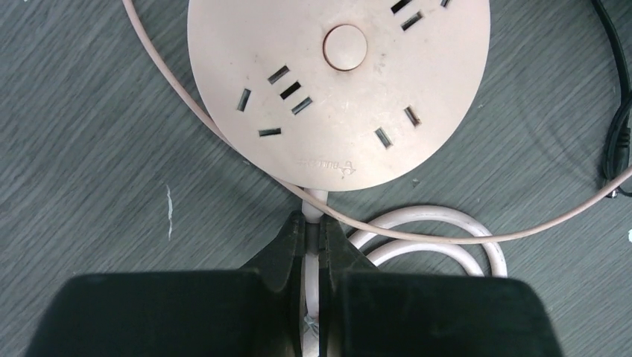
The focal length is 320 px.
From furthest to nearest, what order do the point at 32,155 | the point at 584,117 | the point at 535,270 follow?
the point at 535,270 > the point at 584,117 > the point at 32,155

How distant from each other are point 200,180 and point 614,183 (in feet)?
0.652

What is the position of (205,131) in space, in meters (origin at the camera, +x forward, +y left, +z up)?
(0.136, 0.047, 0.021)

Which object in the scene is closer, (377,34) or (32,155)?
(377,34)

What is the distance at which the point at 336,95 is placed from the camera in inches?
4.45

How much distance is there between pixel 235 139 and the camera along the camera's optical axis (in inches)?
4.52

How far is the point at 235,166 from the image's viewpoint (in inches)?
5.58

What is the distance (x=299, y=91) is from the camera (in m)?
0.112

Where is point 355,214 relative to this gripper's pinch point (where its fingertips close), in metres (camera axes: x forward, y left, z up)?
(0.004, -0.021, 0.002)

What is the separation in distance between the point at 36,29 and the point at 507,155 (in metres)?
0.205

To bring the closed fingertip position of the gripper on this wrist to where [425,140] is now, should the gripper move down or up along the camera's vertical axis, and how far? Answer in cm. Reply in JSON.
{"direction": "up", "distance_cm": 3.3}

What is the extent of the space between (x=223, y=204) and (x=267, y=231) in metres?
0.024

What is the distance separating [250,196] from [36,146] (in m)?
0.089

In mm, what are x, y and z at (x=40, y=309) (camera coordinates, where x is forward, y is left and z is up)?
(150, 130, -61)

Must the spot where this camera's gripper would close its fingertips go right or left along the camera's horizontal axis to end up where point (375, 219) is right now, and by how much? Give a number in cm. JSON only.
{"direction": "right", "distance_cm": 3.1}

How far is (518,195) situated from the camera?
6.31 inches

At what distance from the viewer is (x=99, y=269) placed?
0.148 metres

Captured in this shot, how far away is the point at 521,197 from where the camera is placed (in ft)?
0.528

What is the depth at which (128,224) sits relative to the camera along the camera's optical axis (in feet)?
0.471

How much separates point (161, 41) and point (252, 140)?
5.6 centimetres

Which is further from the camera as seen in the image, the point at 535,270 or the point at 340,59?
the point at 535,270

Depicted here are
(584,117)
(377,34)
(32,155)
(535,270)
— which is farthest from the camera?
(535,270)

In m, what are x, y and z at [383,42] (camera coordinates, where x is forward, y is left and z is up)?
(0.109, -0.023, 0.047)

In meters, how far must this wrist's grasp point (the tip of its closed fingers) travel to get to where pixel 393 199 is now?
0.040

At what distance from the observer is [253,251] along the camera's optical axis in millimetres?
154

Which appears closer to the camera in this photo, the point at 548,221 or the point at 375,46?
the point at 375,46

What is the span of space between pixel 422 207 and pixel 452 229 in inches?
0.90
